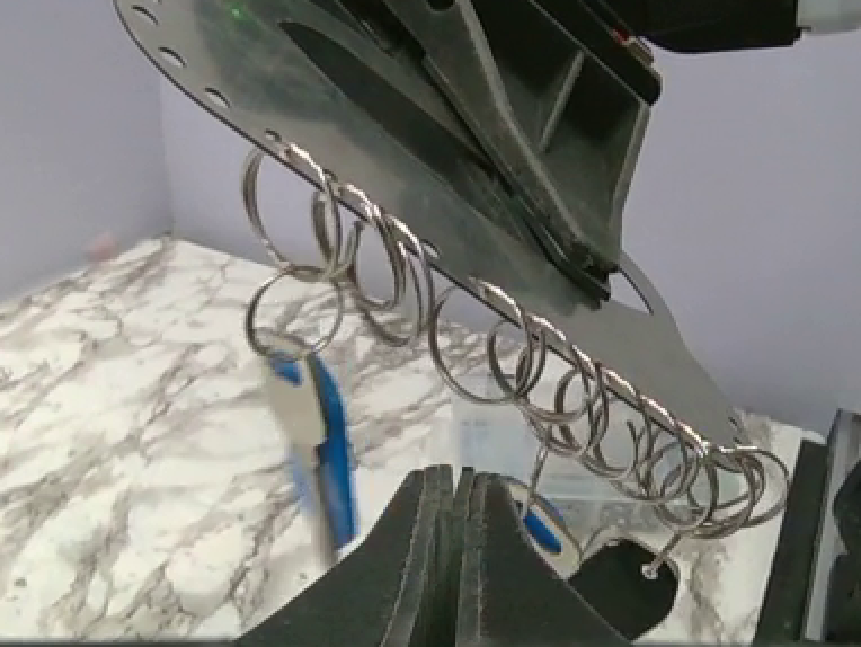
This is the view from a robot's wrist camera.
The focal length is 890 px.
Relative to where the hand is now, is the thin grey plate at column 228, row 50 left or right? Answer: left
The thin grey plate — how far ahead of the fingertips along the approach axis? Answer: 0.052 meters
